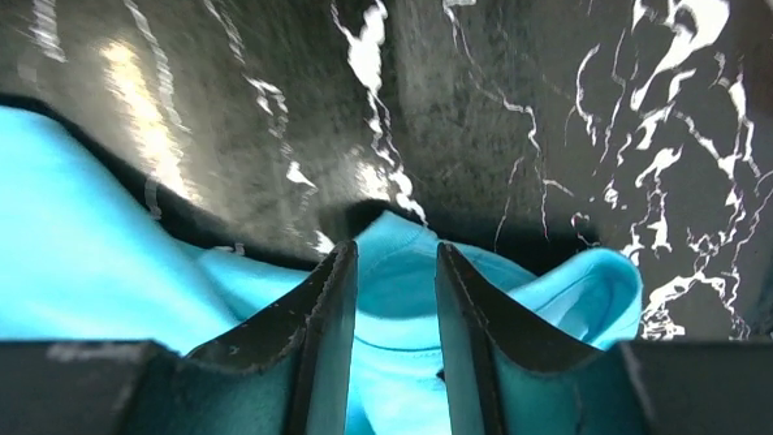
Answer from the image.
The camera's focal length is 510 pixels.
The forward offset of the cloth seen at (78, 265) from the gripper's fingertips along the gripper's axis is 1.4 cm.
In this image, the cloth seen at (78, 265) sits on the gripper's left.
